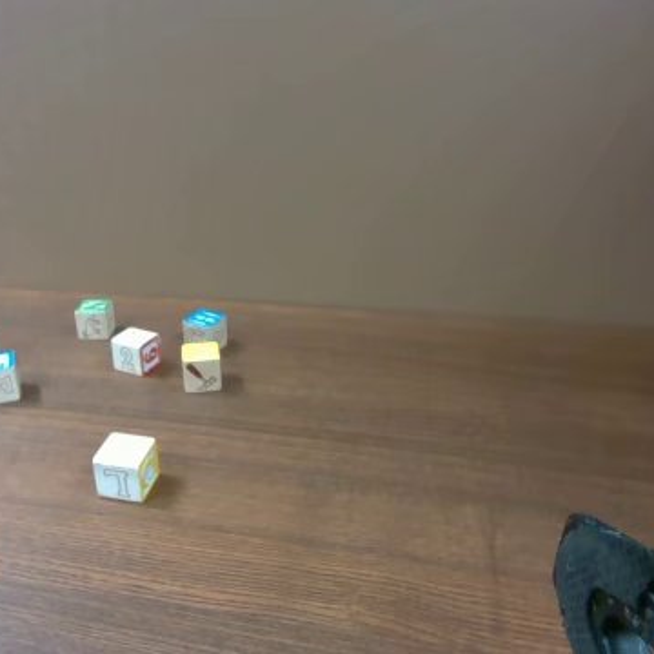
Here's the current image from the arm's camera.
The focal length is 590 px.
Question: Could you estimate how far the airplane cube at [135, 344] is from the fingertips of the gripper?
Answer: About 0.42 metres

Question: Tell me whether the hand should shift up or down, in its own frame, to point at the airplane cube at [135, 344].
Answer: Down

